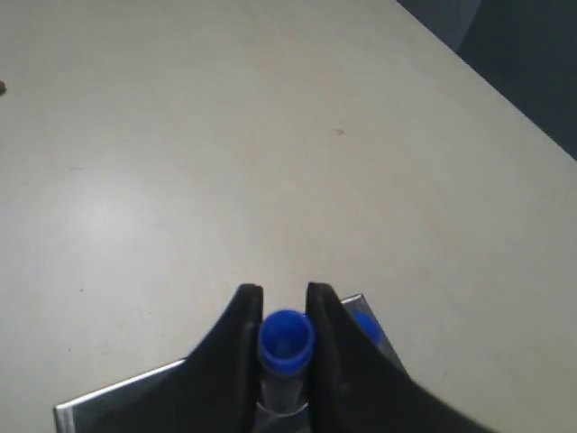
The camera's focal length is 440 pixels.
closer to camera: the spot at <50, 119> or the spot at <539, 370>?
spot at <539, 370>
How far from the camera would you say the spot at <548, 345> is, in centimeters? A rough figure will do. Leave out the unit.
27
Please tell me the depth of the spot at <126, 121> as seen from the camera. Measure in centimeters. A rough figure will do. Leave out the unit.
35
The spot at <425, 180> — depth, in centimeters? A rough figure will do. Leave out the unit.
35
How far does the spot at <447, 232> lie from the point of view of this shot, in centimeters? A rough figure will do. Leave out the unit.
32
